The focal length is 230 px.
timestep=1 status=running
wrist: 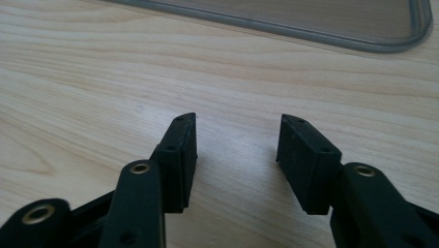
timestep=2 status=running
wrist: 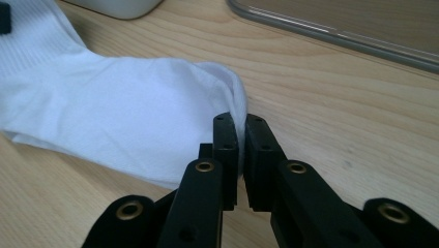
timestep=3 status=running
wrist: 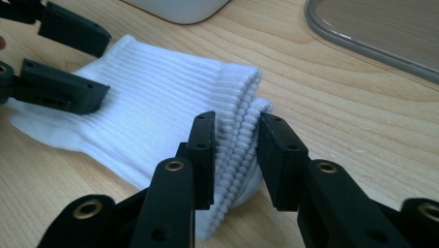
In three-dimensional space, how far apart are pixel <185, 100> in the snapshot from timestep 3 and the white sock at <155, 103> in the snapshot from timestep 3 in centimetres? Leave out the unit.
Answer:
1.9
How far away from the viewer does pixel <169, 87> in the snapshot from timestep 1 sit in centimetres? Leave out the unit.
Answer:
13.9
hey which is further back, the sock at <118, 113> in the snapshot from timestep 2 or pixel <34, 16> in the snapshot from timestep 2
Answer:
pixel <34, 16> in the snapshot from timestep 2
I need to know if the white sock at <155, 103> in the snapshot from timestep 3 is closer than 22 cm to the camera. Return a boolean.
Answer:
True
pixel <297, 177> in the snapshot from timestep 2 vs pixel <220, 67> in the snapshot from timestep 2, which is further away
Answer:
pixel <220, 67> in the snapshot from timestep 2
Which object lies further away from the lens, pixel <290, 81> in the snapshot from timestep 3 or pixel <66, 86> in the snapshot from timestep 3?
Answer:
pixel <290, 81> in the snapshot from timestep 3
